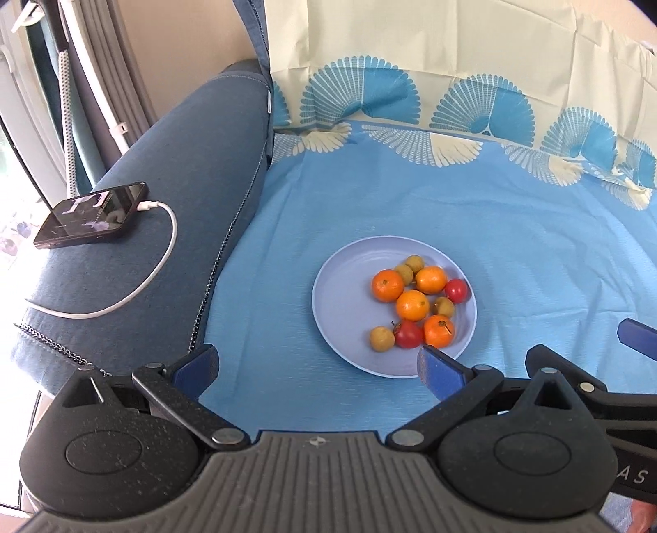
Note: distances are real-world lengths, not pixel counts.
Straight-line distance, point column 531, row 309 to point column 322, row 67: 56.7 cm.
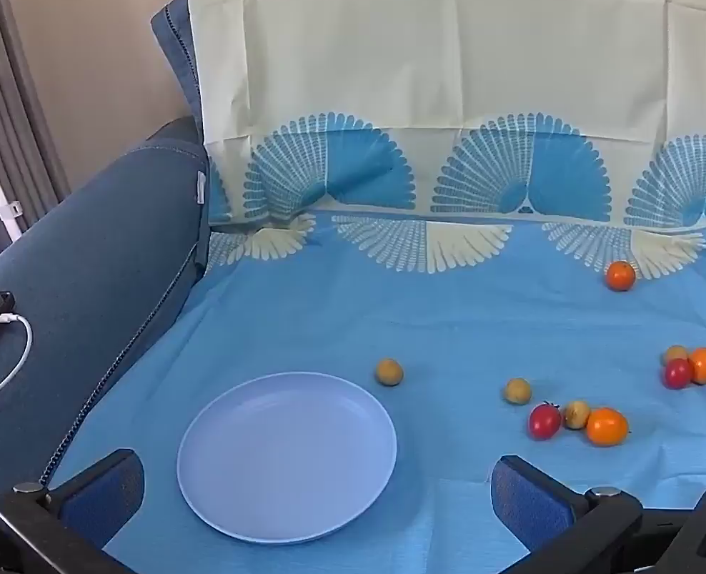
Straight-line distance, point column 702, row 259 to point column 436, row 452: 49.2 cm.
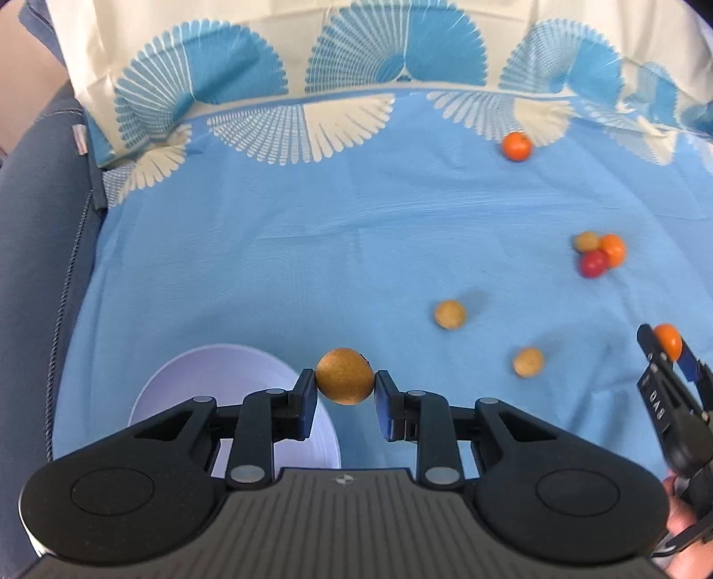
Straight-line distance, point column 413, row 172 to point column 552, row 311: 21.0 cm.
